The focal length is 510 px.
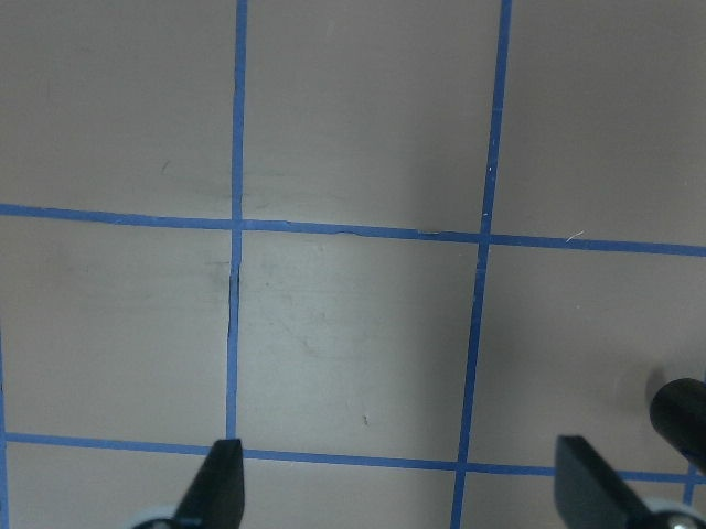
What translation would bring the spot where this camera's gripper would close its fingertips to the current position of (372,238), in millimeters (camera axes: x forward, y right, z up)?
(334, 2, 83)

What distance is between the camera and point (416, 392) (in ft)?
1.698

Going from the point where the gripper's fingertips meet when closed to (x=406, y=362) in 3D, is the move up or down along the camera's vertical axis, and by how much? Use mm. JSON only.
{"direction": "down", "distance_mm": 41}

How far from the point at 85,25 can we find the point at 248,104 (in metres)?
0.165

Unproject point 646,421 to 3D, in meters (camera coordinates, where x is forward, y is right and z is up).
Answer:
(0.520, 0.295, -0.162)

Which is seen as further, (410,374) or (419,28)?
(410,374)

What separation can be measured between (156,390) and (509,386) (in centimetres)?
35.9

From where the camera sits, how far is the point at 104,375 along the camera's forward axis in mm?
518

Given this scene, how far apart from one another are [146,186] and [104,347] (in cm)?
16.9

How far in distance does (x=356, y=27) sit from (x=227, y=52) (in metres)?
0.121

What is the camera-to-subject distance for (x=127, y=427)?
526 millimetres

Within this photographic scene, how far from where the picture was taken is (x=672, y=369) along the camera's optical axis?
20.13 inches

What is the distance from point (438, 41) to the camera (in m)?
0.467

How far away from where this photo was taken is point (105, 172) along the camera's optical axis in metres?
0.488

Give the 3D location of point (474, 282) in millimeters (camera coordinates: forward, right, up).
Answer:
(500, 115, -19)

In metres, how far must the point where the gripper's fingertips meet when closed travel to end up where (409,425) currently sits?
0.380

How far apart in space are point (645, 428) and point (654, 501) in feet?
0.276

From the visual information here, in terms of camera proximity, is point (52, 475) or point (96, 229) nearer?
point (96, 229)

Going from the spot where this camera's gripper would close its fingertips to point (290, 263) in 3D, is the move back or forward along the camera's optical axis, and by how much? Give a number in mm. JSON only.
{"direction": "forward", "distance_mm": 339}

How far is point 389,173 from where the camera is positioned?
0.485 metres

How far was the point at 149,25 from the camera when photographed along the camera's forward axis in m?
0.467

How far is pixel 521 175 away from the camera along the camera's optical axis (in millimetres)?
484

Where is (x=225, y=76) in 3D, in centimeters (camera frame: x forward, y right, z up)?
(47.3, -12.3, 17.4)

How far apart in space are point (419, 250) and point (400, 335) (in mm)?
87
